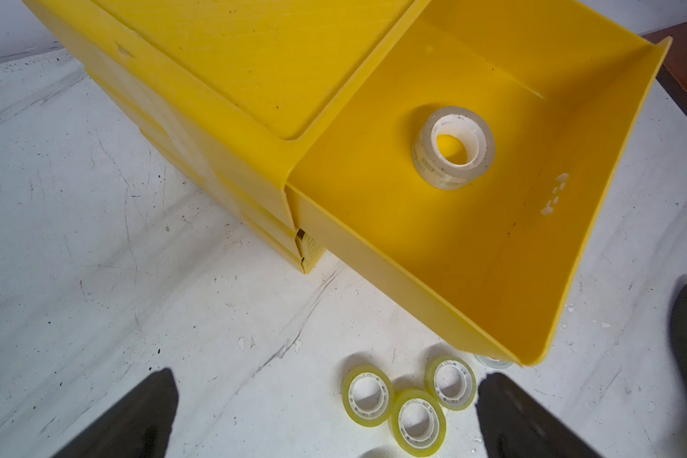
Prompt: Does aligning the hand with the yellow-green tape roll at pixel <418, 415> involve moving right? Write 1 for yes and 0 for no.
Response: 1

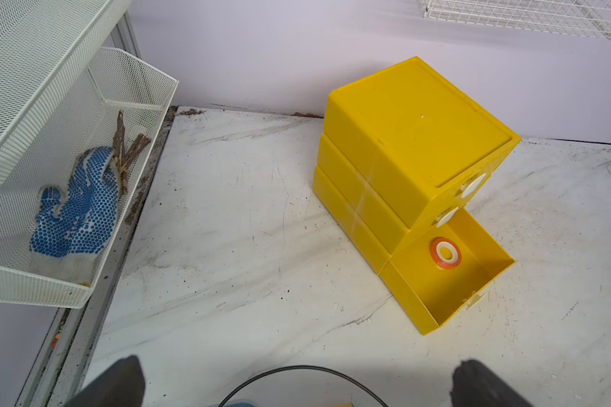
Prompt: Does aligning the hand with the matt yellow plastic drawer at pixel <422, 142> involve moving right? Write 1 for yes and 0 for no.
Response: 1

